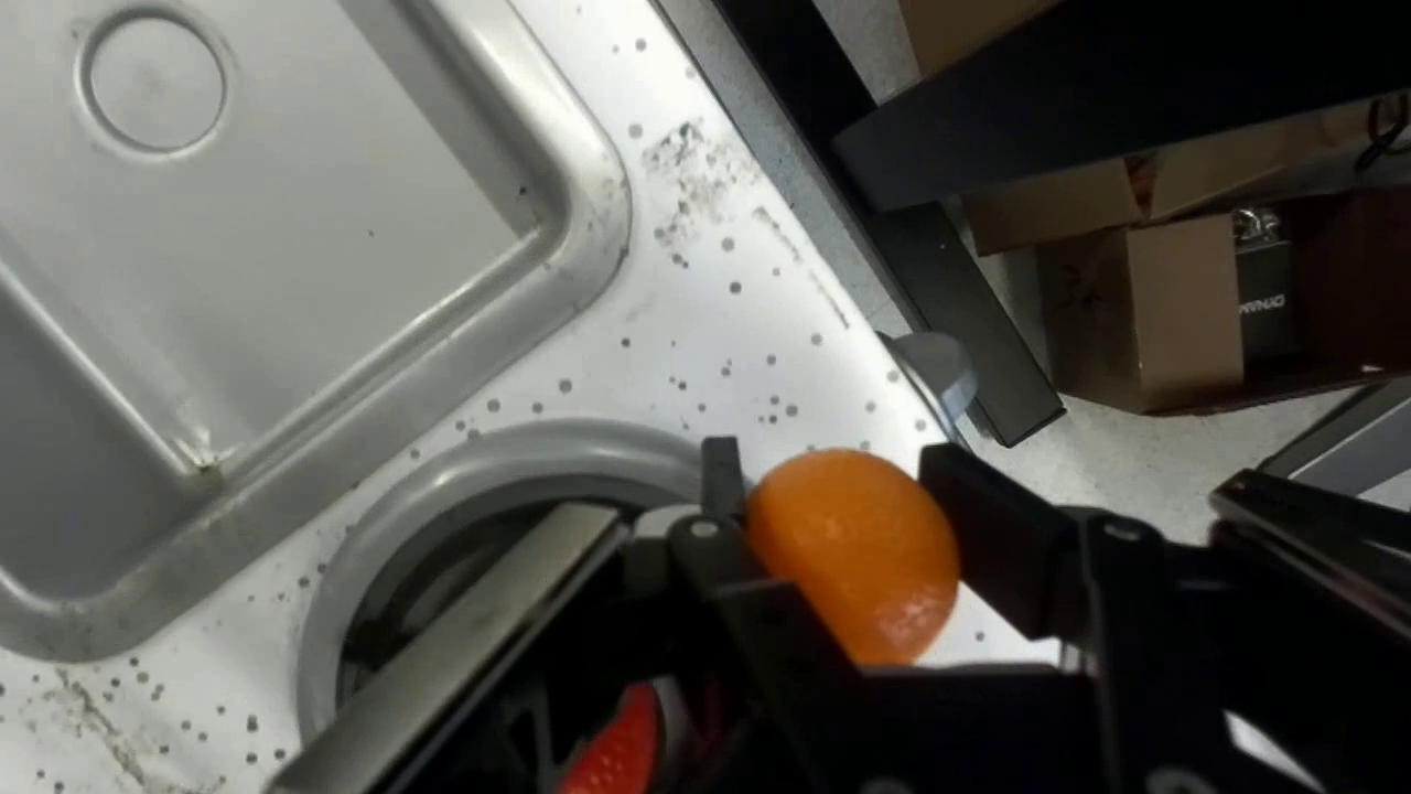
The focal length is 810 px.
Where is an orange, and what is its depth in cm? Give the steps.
Location: (850, 533)
Endpoints: (783, 463), (939, 629)
Size in the image = √((939 − 783)² + (629 − 463)²) = 228 px
True size ≈ 3.8 cm
Depth = focal length × true size / size in the image = 810 × 3.8 / 228 = 13.5 cm
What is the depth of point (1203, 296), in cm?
65.6
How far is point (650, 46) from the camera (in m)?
0.192
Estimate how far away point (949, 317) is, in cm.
77.6
